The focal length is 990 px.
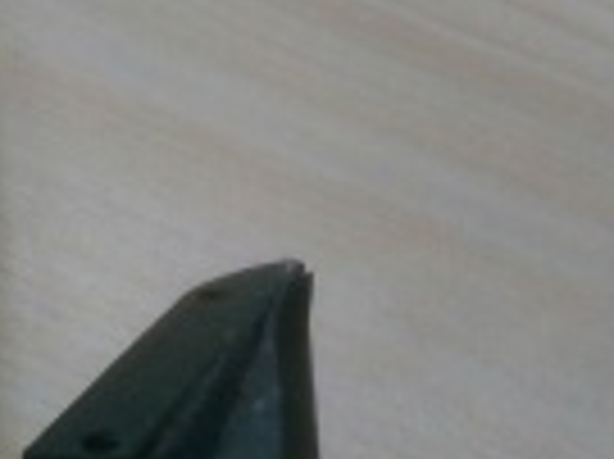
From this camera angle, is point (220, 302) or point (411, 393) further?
point (411, 393)

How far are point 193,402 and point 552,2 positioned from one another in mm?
123

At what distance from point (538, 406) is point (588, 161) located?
0.043 m

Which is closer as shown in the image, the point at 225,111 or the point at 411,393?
the point at 411,393

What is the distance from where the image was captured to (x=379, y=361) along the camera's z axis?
14.5 cm

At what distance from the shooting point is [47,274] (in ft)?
0.525

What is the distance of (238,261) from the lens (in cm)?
15.7

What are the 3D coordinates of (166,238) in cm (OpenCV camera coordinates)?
(-2.0, 0.2, 16.0)

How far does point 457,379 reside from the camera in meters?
0.142

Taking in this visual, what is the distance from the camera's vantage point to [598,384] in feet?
0.452

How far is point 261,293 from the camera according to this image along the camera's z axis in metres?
0.090

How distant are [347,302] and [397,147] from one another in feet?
0.093

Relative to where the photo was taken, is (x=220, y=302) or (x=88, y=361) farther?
(x=88, y=361)

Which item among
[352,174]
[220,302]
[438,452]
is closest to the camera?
[220,302]

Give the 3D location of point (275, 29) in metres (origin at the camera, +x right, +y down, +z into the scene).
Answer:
(-0.005, -0.034, 0.178)

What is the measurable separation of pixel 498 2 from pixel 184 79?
5.5 cm

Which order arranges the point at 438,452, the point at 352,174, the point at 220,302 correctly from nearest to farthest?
the point at 220,302, the point at 438,452, the point at 352,174

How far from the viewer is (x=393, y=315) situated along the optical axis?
5.83 inches

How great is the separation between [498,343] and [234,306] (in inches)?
2.58

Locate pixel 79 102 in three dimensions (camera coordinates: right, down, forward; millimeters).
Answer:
(-35, -21, 175)

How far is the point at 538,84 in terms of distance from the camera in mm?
165

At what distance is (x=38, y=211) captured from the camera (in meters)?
0.166

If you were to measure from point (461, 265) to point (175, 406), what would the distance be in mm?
84
